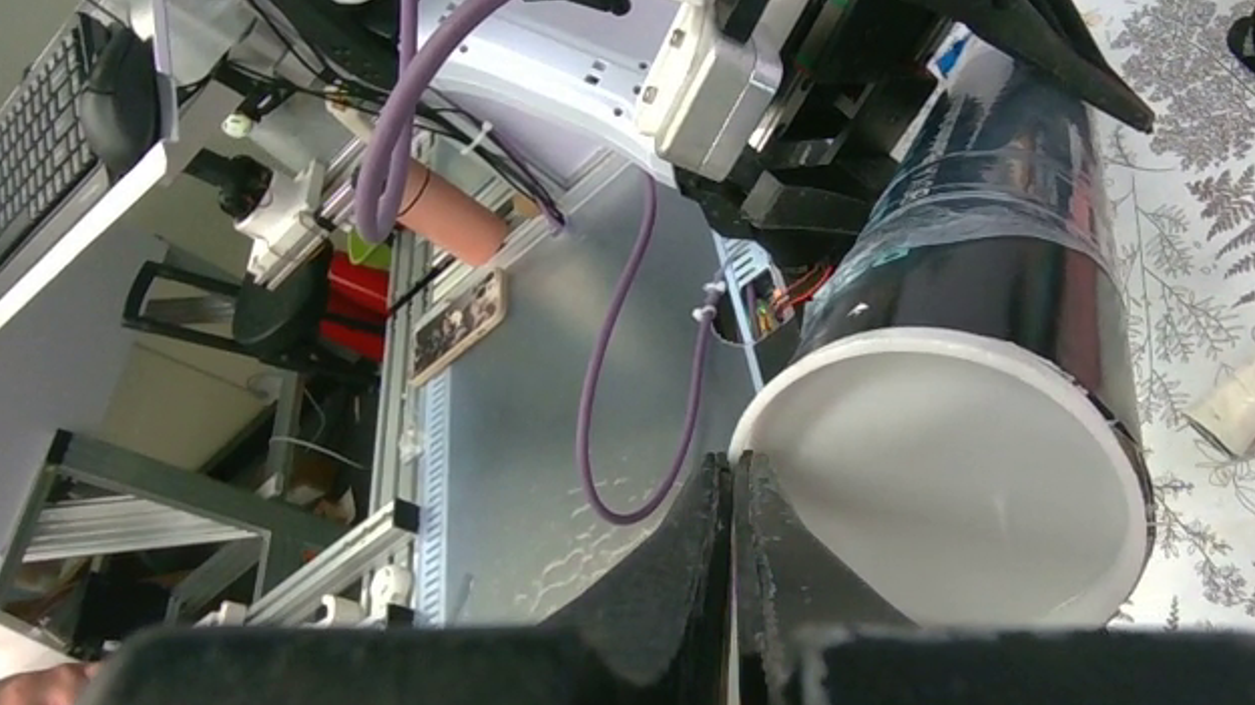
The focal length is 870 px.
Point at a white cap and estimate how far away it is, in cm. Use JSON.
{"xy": [954, 471], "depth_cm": 13.7}
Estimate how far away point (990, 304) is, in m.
0.14
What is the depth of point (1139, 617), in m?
0.39
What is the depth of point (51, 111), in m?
0.67
